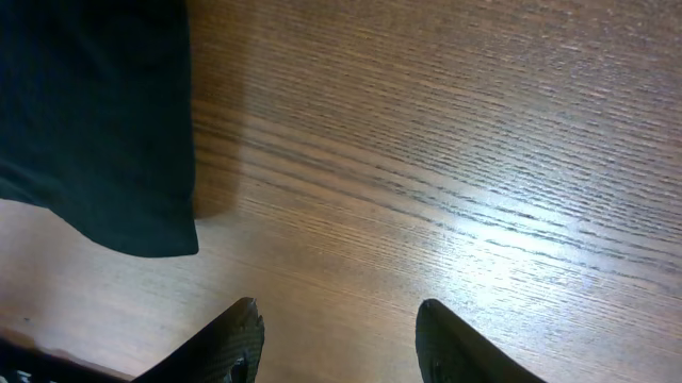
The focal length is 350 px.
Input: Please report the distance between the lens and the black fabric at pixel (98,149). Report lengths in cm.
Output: 17.7 centimetres
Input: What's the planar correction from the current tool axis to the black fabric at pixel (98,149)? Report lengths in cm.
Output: left: 12.4 centimetres, up: 1.7 centimetres
